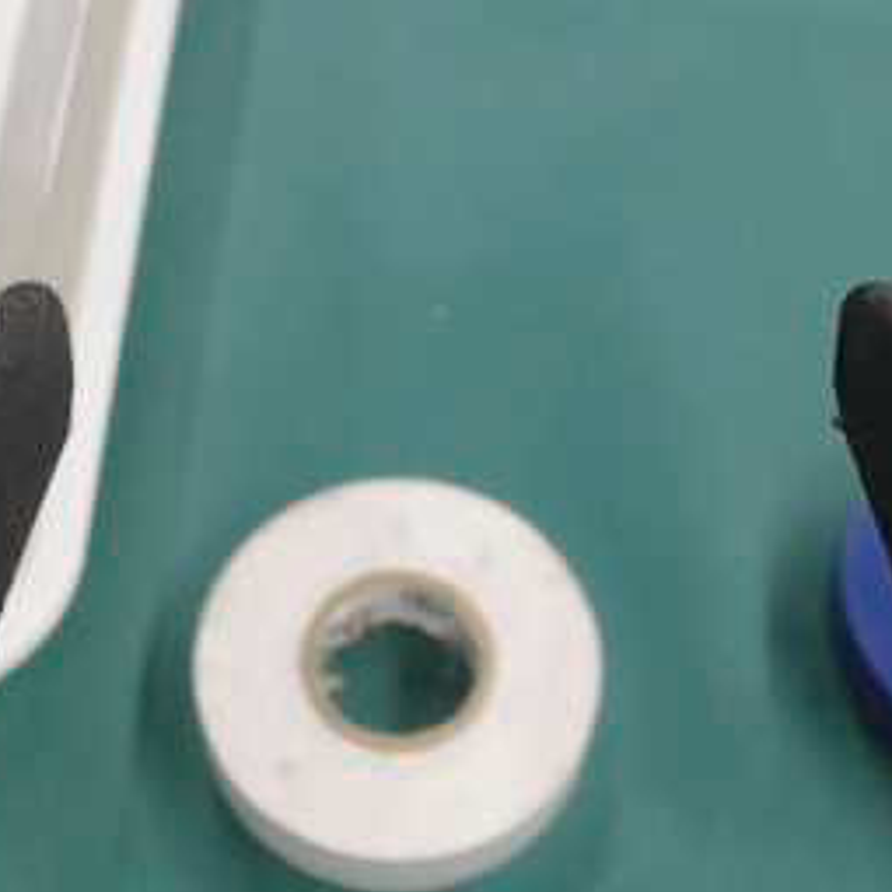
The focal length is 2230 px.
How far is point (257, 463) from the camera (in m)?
0.456
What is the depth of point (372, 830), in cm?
39.9
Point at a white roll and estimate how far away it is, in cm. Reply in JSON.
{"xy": [372, 809], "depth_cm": 40.1}
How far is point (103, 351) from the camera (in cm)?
42.5
